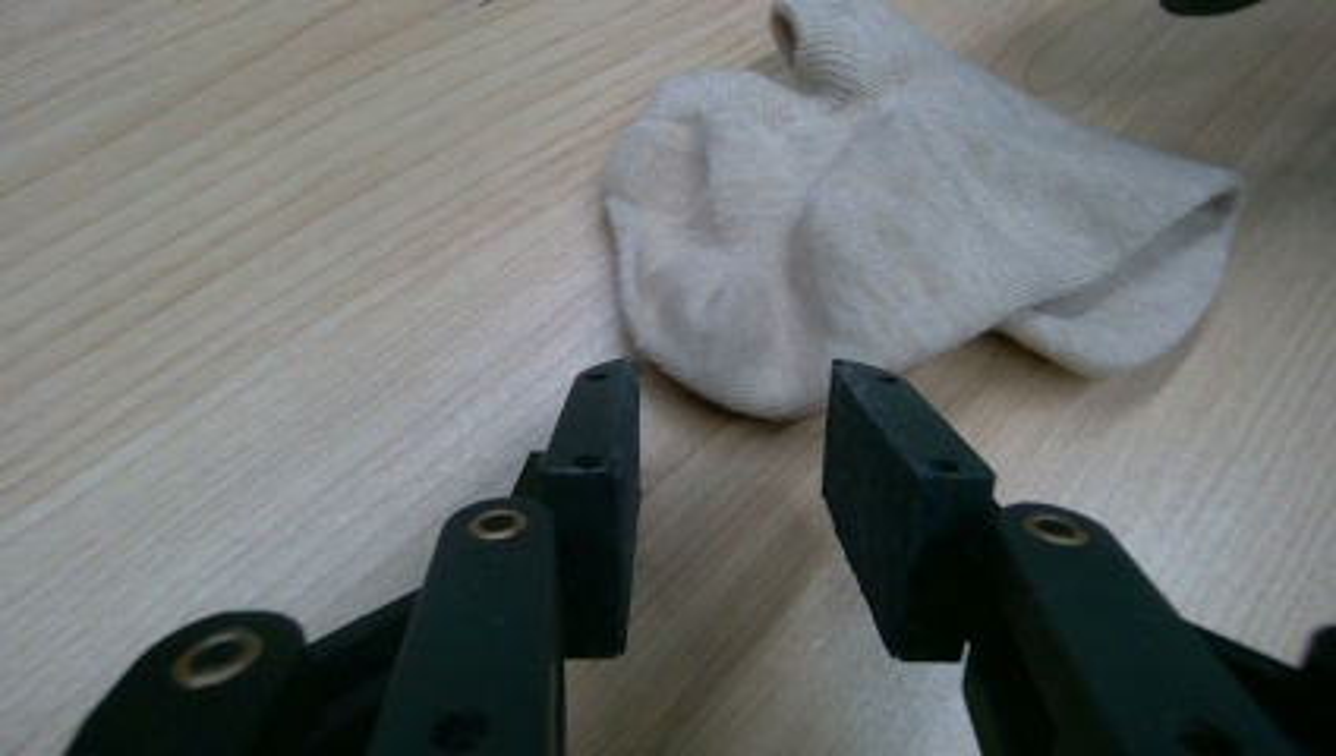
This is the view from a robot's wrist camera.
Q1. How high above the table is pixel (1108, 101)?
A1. It's 0.0 inches up.

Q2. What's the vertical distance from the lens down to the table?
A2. It's 4.3 inches up.

